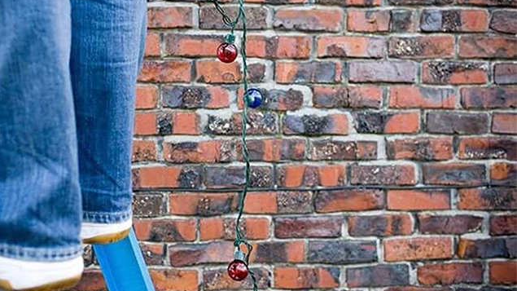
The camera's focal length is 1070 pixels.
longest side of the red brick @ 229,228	0.23 m
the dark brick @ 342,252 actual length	0.23 m
